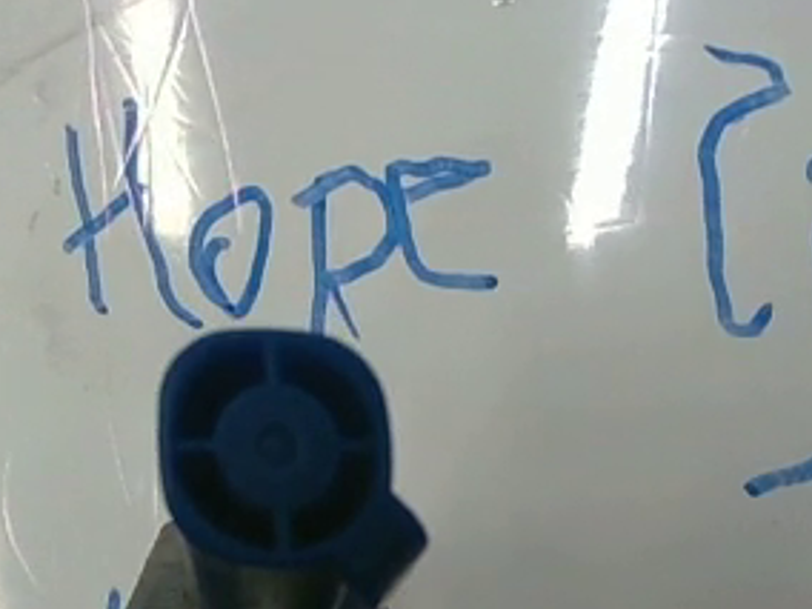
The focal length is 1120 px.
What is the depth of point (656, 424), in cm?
18.7
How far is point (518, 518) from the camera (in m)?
0.19
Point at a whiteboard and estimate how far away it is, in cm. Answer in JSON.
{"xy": [710, 132], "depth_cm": 18.0}
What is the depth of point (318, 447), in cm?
6.3
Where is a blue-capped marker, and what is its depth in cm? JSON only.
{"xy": [298, 533], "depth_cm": 6.6}
